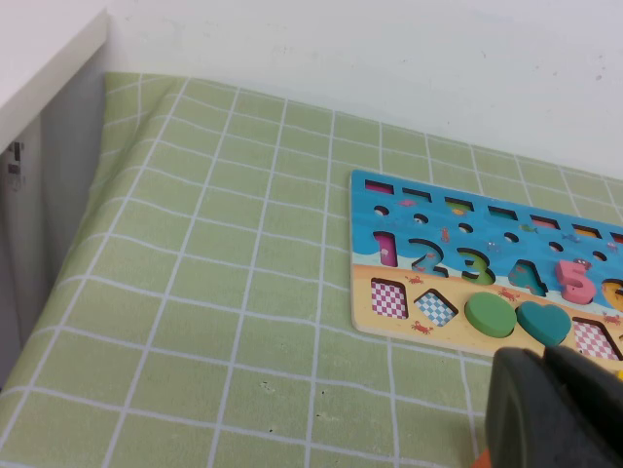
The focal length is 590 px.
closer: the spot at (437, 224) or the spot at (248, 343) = The spot at (248, 343)
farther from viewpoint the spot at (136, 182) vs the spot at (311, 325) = The spot at (136, 182)
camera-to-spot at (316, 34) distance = 56.6 cm
